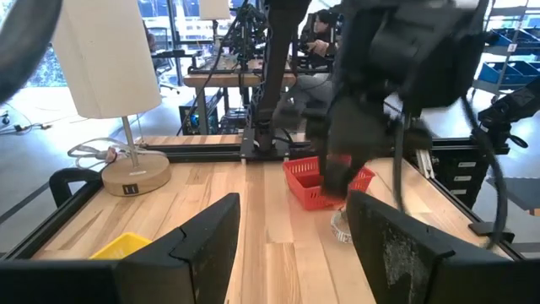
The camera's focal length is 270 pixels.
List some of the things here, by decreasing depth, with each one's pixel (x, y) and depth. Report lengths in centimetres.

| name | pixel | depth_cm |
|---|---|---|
| office chair | [161, 66] | 450.1 |
| blue storage bin | [490, 72] | 357.5 |
| metal shelving rack | [517, 13] | 343.3 |
| wooden workbench | [250, 79] | 181.7 |
| white table lamp | [101, 49] | 44.5 |
| wooden workbench | [287, 252] | 41.7 |
| yellow plastic bin | [126, 244] | 37.1 |

